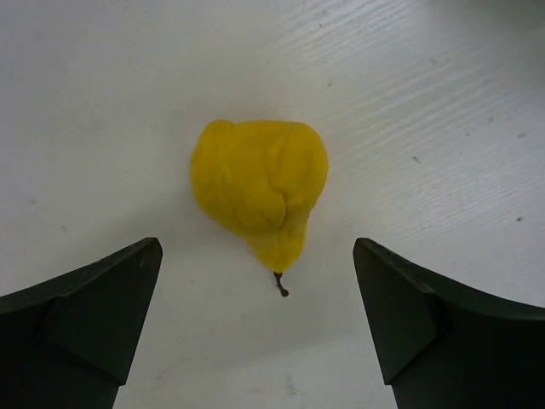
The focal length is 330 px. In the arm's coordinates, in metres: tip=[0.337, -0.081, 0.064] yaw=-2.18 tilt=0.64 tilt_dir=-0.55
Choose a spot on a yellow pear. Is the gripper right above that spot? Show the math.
Yellow pear: at (260, 188)
Where the gripper would land: (256, 243)
Offset right in the image ≈ 0.003 m
Offset up in the image ≈ 0.028 m
Image right, in the arm's axes = (cos(yaw), sin(yaw)) = (cos(-2.18), sin(-2.18)) = (-0.572, -0.820)
Image up, in the arm's axes = (-sin(yaw), cos(yaw)) = (0.820, -0.572)
Move = offset right × image right + offset up × image up = 0.003 × (-0.572, -0.820) + 0.028 × (0.820, -0.572) = (0.021, -0.018) m
Goal = tip + move = (0.337, -0.081) + (0.021, -0.018) = (0.358, -0.099) m
Distance to move = √(0.021² + (-0.018)²) = 0.028 m
Lined up (within 0.02 m)? 0.028 ≥ 0.02, so no
